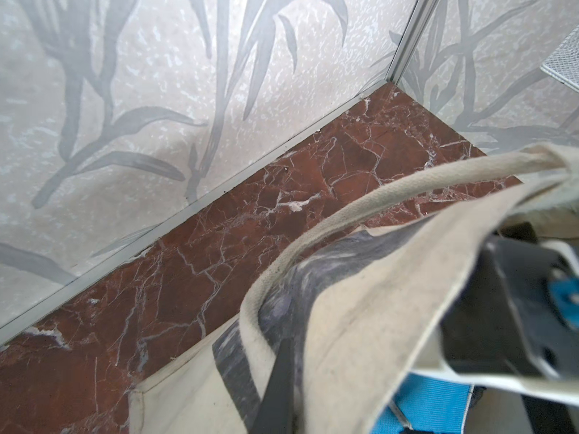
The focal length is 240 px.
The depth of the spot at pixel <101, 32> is 0.223 metres.
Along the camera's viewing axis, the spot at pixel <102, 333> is 0.344 metres out.
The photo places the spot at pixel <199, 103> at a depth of 0.337 metres.
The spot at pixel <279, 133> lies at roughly 0.503 metres from the camera.
